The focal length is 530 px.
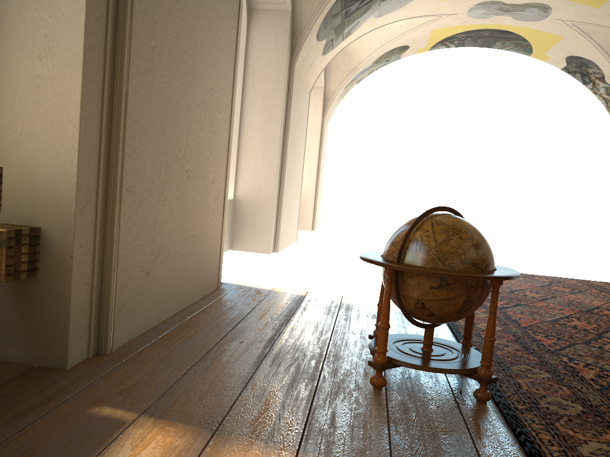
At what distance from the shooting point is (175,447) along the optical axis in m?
2.89

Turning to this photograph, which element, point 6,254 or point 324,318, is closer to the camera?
point 6,254

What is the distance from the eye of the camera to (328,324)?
5913 mm

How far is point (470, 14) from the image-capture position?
1654 centimetres

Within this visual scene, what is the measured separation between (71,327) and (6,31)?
2161mm

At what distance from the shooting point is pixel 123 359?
420 centimetres

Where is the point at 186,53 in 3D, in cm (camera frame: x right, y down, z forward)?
(-120, -187, 532)

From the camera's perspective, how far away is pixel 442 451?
314 cm

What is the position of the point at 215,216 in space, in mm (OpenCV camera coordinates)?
(-1169, -291, 6935)

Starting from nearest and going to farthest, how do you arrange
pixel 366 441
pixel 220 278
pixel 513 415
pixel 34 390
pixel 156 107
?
1. pixel 366 441
2. pixel 34 390
3. pixel 513 415
4. pixel 156 107
5. pixel 220 278

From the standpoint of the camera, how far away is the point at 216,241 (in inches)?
279

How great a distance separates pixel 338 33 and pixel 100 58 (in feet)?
34.8

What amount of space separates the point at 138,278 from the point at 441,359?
106 inches

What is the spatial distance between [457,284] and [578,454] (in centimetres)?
131

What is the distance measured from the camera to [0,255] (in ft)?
11.2

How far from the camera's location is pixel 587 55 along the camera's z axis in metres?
17.6

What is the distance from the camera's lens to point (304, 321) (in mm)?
5975

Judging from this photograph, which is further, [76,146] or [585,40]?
[585,40]

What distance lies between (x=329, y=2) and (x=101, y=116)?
849cm

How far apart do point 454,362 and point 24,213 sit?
3415mm

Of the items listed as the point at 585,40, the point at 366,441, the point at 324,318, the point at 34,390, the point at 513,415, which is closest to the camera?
the point at 366,441

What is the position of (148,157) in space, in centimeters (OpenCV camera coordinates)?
(-139, -72, 468)
